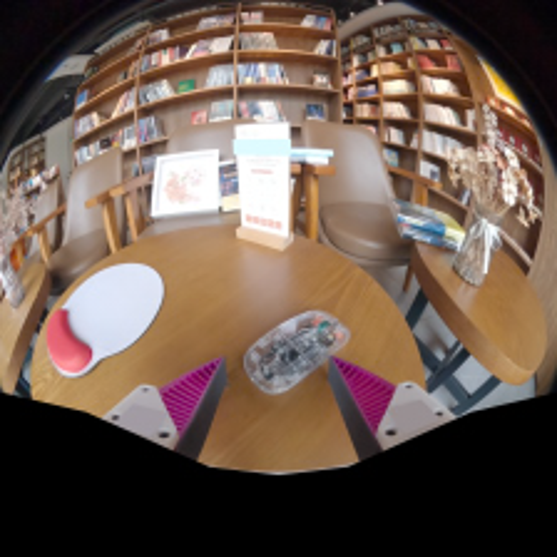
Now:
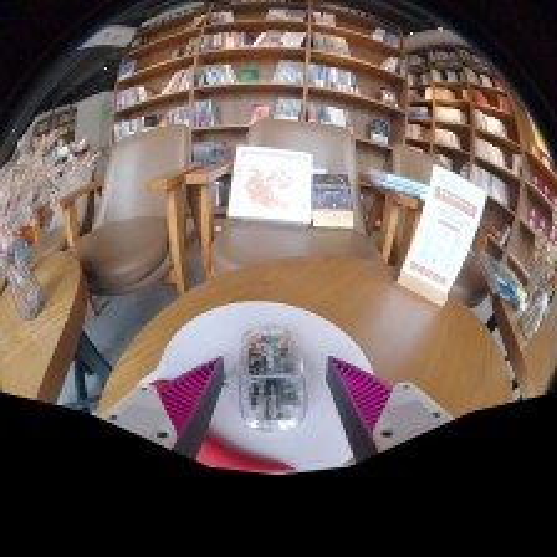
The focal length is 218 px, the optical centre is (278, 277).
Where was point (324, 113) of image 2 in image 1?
[255, 107]
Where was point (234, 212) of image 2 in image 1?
[157, 212]
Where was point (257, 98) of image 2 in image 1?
[195, 105]
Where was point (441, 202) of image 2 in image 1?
[248, 154]
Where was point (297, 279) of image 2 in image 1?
[152, 248]
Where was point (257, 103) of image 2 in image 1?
[196, 110]
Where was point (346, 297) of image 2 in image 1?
[179, 253]
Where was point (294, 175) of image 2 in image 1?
[204, 171]
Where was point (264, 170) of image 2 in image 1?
[180, 172]
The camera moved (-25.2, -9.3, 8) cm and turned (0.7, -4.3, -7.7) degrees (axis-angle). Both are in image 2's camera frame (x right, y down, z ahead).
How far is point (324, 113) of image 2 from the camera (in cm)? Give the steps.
Match in image 1: (255, 107)
Lens distortion: too large to triangulate
Depth ≈ 129.2 cm
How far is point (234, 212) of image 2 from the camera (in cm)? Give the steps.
Match in image 1: (157, 212)
Lens distortion: too large to triangulate
Depth ≈ 74.3 cm
